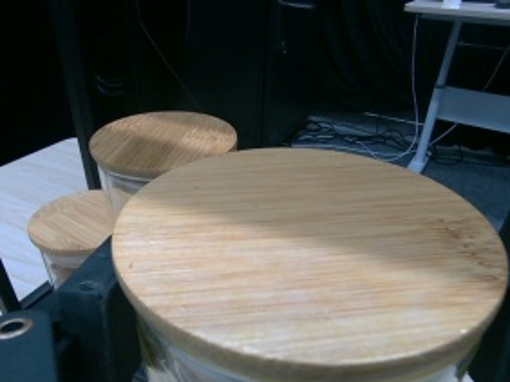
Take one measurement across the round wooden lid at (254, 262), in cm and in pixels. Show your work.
True size ~ 6.3 cm
Edge pixels: (113, 248), (504, 289)
Size in pixels = sqrt((504 - 113)**2 + (289 - 248)**2) = 393 px
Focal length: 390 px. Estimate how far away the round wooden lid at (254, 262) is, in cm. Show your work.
Distance from the camera = focal length * true size / size in pixels = 390 * 6.3 / 393 = 6.3 cm
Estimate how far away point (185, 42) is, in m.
1.630
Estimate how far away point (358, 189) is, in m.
0.085
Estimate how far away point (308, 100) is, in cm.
212.7
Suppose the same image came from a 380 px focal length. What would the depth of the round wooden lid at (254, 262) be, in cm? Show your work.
Distance from the camera = focal length * true size / size in pixels = 380 * 6.3 / 393 = 6.1 cm
